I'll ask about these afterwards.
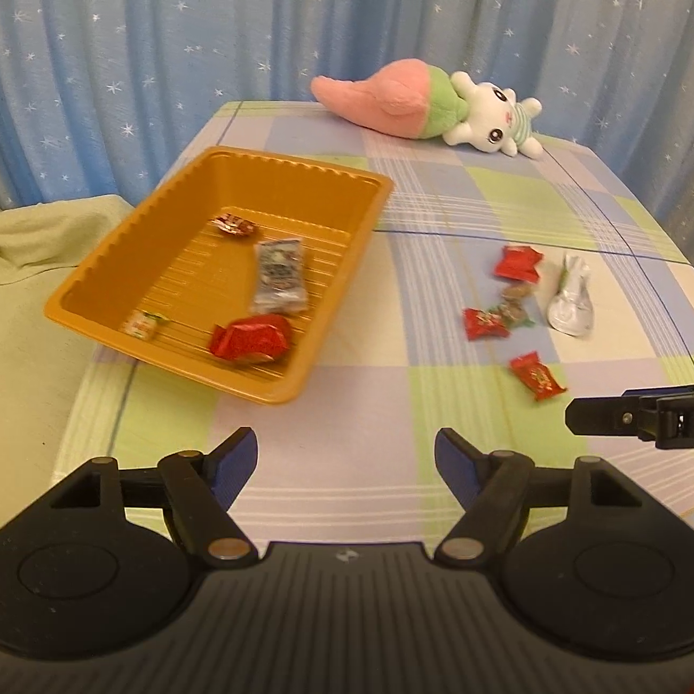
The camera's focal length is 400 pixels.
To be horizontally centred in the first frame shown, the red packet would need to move left.
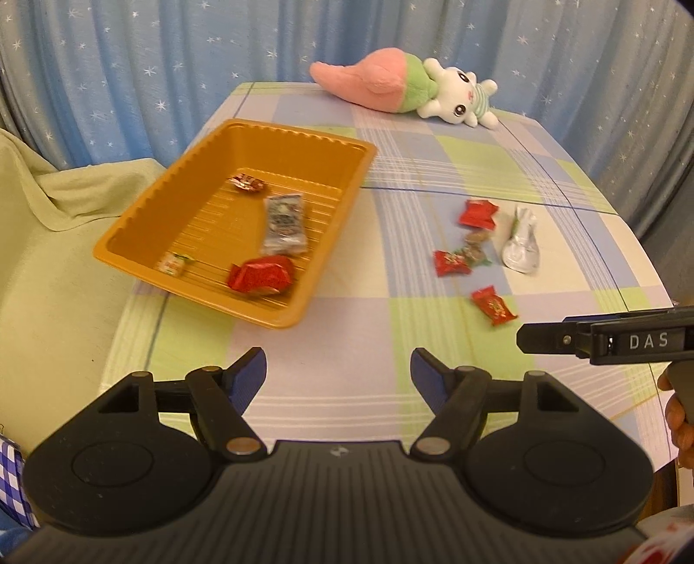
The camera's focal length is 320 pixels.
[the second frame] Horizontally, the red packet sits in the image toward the right.
